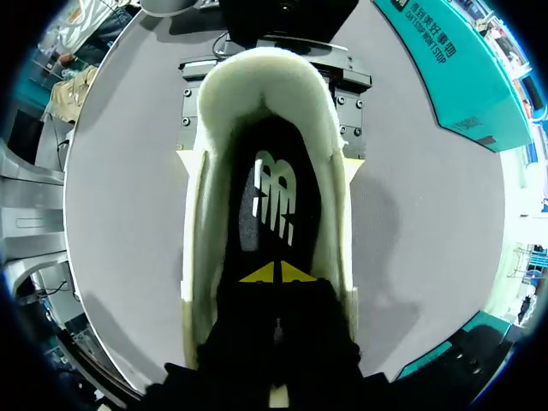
point (280, 172) distance to camera: 112 mm.
point (406, 136) or the dark insole at (274, 201) farther away: Point (406, 136).
point (378, 220) camera distance: 155 mm.
distant one of point (413, 172), point (349, 122): Point (413, 172).
3D distance between point (280, 172) and the dark insole at (274, 201): 19 mm.
